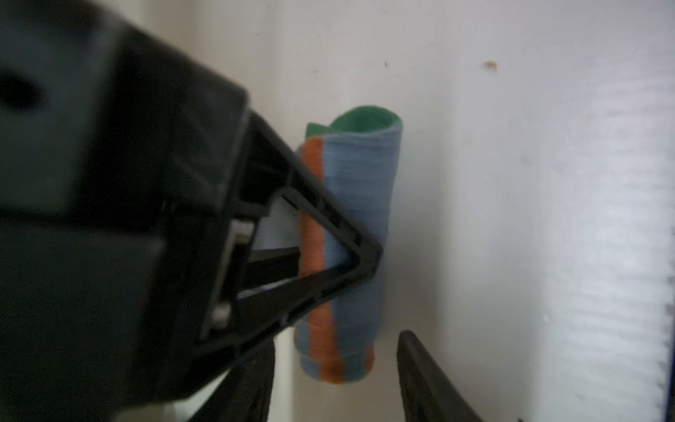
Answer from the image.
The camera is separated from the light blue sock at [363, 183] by 9.3 cm.
